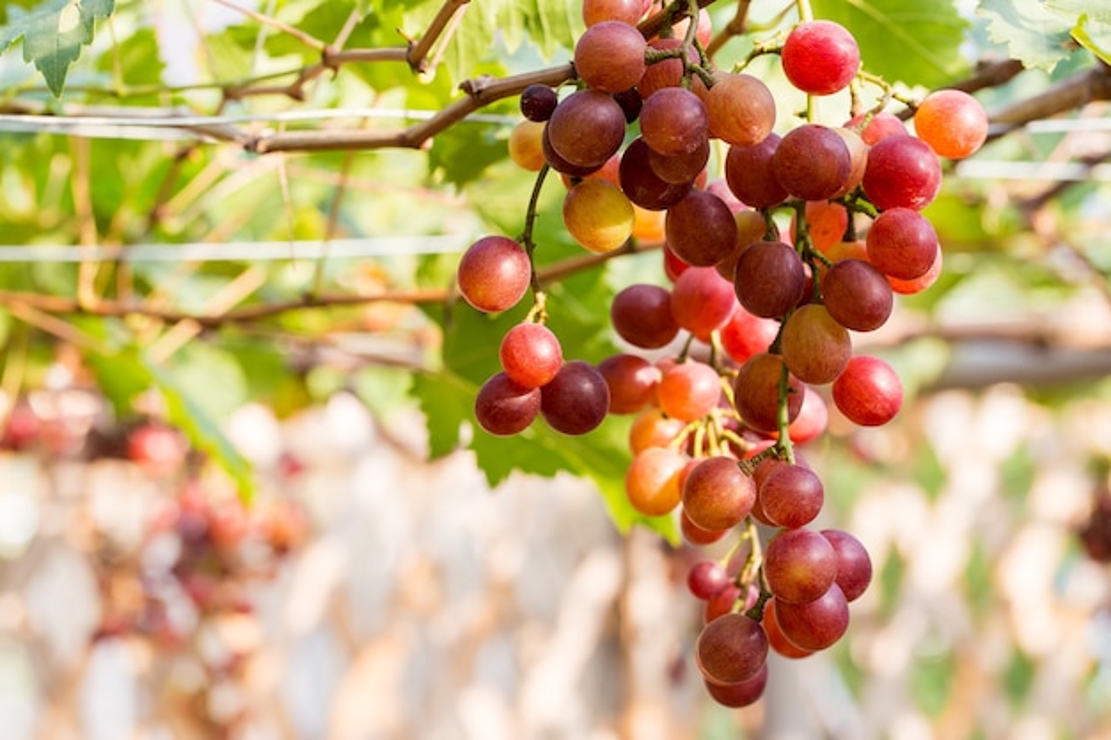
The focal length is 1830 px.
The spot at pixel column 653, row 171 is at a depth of 18 inches.
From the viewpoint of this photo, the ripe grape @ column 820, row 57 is 18 inches away.
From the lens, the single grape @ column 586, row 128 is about 17 inches away.
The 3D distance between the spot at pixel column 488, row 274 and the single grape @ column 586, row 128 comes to 2 inches.
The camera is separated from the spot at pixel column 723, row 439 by 21 inches.
